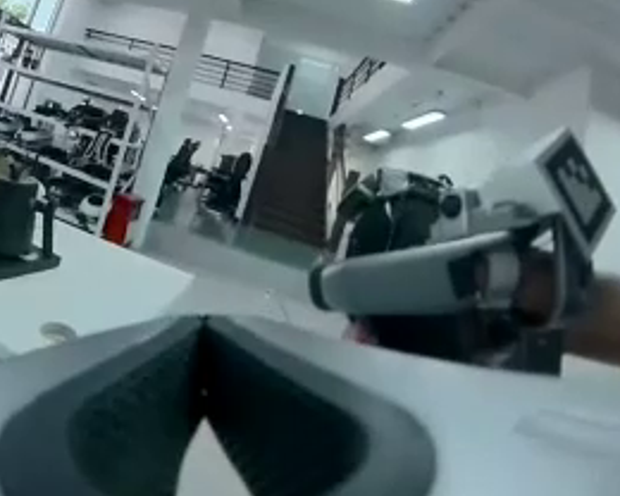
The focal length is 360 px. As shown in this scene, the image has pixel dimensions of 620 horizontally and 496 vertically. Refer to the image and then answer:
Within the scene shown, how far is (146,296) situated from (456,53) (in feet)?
12.30

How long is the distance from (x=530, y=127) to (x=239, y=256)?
330.4 centimetres

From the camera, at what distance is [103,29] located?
12.048 ft

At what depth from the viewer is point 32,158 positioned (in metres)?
2.62

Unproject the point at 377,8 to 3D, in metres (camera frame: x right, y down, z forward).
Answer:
(0.744, -2.100, 2.886)

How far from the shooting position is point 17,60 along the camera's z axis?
2.52 m

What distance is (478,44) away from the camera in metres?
3.04

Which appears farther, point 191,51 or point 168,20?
point 168,20

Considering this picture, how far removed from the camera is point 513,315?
7.92 inches

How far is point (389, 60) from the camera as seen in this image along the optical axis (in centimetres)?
335.4

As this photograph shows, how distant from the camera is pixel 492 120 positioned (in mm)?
4107

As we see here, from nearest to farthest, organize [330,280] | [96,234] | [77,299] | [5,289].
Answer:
[330,280] → [5,289] → [77,299] → [96,234]

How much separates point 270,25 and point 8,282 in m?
3.45

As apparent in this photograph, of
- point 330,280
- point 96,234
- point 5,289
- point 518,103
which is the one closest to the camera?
point 330,280

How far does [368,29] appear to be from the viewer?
3.25 m

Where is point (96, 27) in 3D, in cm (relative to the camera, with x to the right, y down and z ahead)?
(-281.3, -293.6, 364.1)

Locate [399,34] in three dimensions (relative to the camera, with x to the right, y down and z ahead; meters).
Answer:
(1.020, -2.065, 3.311)

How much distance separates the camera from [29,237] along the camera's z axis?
0.55m

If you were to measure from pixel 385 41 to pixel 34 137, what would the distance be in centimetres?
365.2

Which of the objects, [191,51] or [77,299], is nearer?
[77,299]

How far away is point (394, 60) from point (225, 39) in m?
2.38

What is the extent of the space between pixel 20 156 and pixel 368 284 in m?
3.74

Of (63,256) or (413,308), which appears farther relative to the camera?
(63,256)
